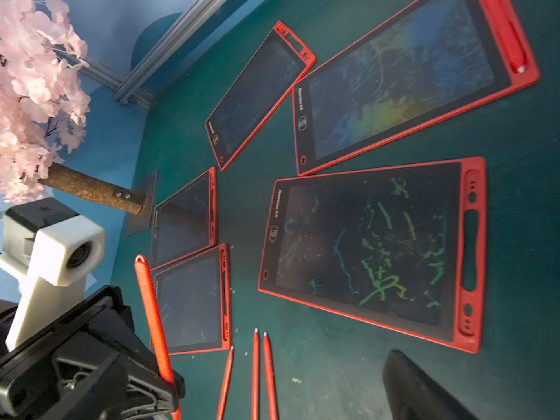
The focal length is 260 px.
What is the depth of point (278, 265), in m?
0.338
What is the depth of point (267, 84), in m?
0.444
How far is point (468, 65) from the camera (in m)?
0.241
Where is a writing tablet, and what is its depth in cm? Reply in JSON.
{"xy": [370, 236], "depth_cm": 26.5}
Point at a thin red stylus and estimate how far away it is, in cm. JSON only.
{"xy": [255, 344], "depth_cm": 33.4}
